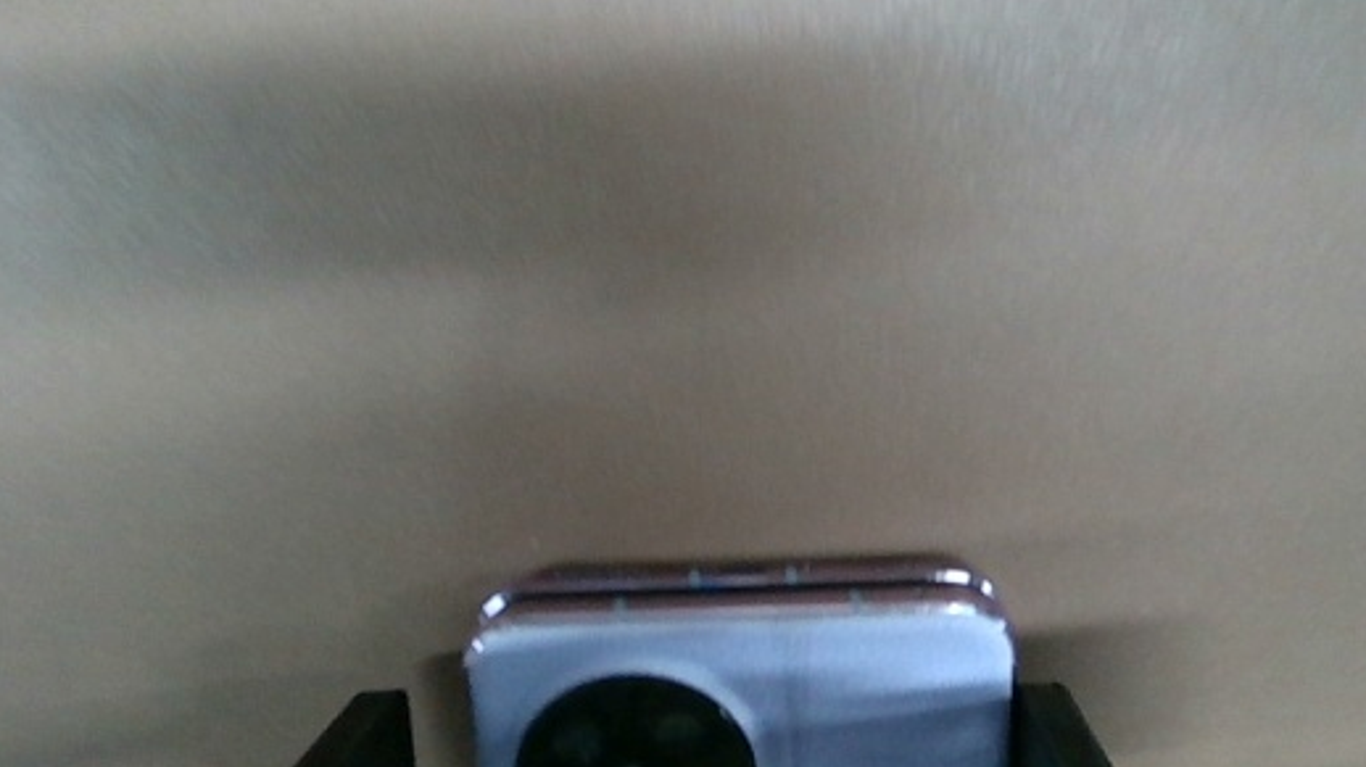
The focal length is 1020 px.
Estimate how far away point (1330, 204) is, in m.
0.139
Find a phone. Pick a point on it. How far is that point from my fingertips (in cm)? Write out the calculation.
Where the fingertips would meet: pixel (714, 705), depth ≈ 16.4 cm
Phone: pixel (744, 739), depth ≈ 14.1 cm
Forward = object depth − fingertip depth = 14.1 − 16.4 = -2.3 cm
Right of the fingertips ≈ 0.6 cm
Down from the fingertips ≈ -0.3 cm
Distance = √(forward² + right² + down²) = √((-2.3)² + 0.6² + (-0.3)²) = 2.4 cm
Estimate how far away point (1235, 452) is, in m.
0.147
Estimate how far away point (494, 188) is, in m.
0.135
